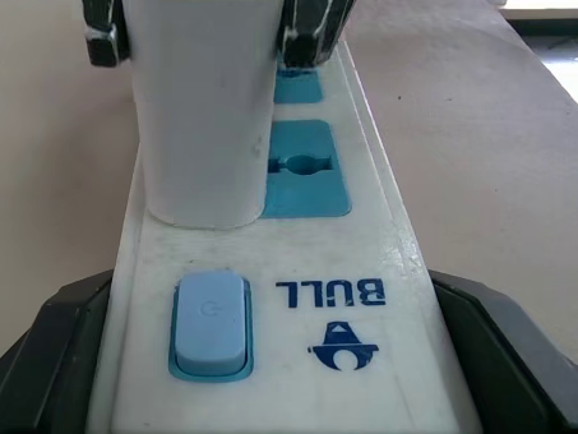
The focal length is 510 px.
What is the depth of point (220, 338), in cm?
7.9
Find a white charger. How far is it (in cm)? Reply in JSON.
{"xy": [203, 92], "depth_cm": 7.3}
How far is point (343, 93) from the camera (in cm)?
13.2
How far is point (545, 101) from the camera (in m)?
0.185
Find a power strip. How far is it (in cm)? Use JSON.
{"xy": [317, 323], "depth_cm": 8.4}
